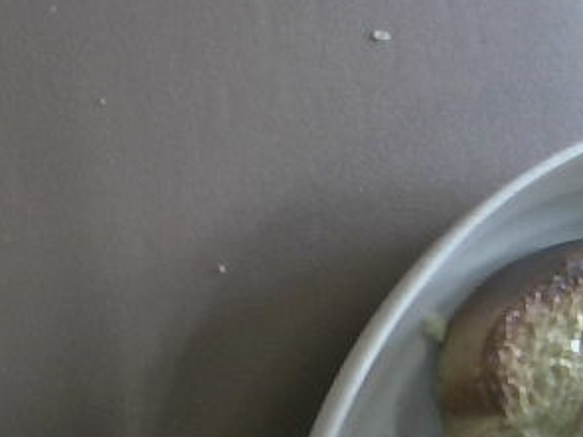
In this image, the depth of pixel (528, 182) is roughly 18.4 cm.
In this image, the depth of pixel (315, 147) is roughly 18.3 cm.
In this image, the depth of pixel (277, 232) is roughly 17.9 cm.
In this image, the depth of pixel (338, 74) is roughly 18.7 cm.
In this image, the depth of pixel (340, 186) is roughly 18.5 cm.
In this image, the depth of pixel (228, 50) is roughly 17.6 cm.
